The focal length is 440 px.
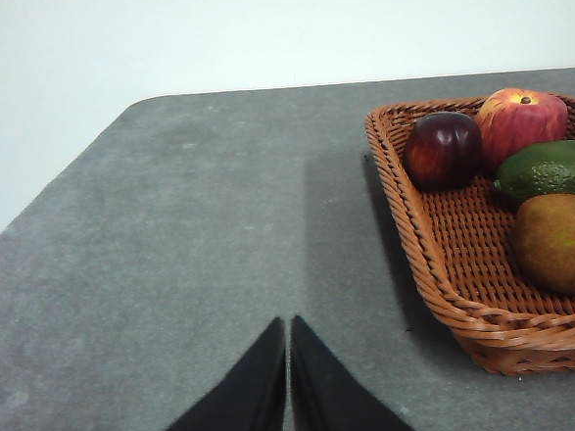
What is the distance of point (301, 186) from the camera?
0.43 m

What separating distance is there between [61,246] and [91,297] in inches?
3.30

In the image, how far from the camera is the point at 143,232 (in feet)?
1.26

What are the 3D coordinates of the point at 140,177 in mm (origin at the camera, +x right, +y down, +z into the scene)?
(-156, -40, 475)

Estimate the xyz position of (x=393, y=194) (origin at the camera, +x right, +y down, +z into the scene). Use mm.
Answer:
(70, -14, 292)

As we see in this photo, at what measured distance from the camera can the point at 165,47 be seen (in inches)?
26.82

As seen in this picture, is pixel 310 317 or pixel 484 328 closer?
pixel 484 328

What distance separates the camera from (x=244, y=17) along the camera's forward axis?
0.66 m

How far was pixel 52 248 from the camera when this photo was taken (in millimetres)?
373

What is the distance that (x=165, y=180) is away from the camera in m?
0.47

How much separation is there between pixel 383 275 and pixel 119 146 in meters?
0.39

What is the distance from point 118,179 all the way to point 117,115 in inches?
12.02

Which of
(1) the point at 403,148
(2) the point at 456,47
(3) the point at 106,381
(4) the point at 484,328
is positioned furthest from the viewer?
(2) the point at 456,47

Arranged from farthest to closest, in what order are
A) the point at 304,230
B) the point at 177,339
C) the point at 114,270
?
the point at 304,230 > the point at 114,270 > the point at 177,339

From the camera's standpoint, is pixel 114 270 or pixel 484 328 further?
pixel 114 270

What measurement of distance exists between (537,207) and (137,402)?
264 millimetres

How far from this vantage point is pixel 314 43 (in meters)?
0.68

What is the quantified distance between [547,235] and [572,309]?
4.7 centimetres

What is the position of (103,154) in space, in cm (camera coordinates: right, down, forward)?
(-22.3, -7.4, 54.3)

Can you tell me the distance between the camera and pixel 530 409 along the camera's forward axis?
22.0cm

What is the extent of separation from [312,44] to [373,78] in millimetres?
110

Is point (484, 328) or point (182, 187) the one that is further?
point (182, 187)

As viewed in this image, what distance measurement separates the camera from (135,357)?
268 mm
